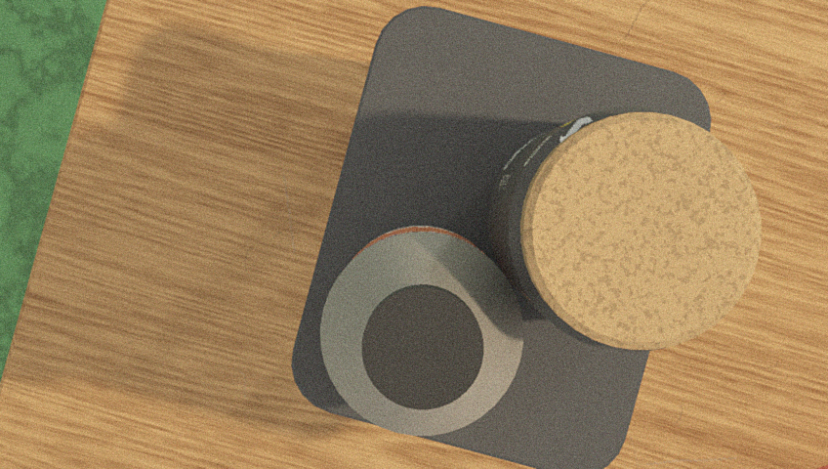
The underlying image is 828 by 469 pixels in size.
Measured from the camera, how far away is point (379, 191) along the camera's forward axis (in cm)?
50.6

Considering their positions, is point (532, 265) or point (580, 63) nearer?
point (532, 265)

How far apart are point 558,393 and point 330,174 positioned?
24.6 centimetres

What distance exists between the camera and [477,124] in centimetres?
50.5

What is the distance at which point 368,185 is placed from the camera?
506mm

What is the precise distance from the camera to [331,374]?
421 mm

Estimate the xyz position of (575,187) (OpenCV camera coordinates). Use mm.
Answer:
(38, -11, 372)

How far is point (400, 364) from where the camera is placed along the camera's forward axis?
0.384 m

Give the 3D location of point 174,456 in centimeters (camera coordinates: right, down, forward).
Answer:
(-11.1, 10.3, 72.9)

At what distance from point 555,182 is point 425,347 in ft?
0.170

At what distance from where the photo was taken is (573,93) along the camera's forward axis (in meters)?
0.505

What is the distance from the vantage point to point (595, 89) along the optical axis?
0.505 metres

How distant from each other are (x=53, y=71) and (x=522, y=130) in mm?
1059

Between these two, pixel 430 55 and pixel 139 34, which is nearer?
pixel 430 55

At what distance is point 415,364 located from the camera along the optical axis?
384mm

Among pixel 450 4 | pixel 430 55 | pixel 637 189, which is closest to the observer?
pixel 637 189

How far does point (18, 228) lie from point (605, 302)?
1196mm
